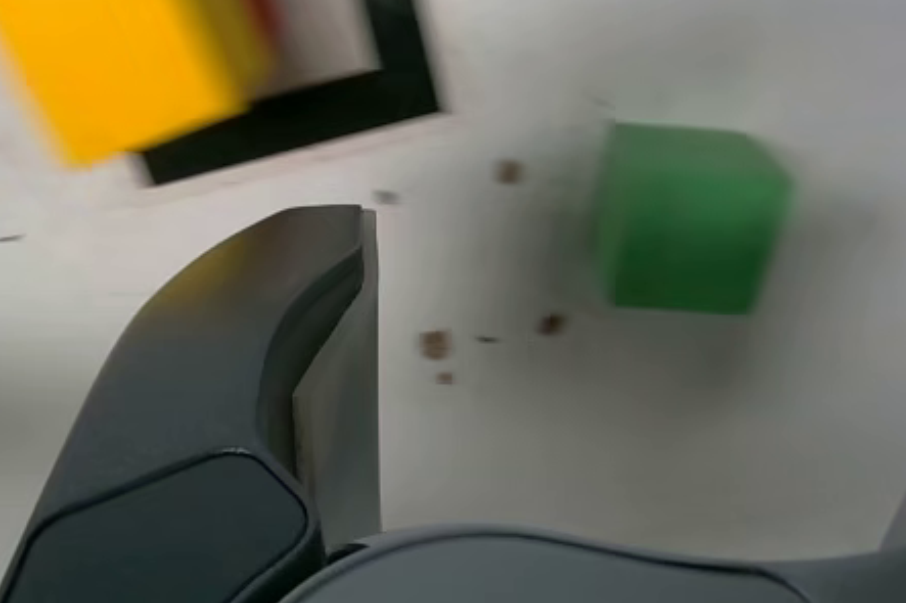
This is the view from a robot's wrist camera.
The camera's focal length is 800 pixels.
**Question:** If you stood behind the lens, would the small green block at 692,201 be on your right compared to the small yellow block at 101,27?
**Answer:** yes

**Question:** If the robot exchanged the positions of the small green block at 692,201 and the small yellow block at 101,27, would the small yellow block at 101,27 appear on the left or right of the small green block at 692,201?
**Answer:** right

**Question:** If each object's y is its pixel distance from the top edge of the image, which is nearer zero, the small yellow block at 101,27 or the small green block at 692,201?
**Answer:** the small yellow block

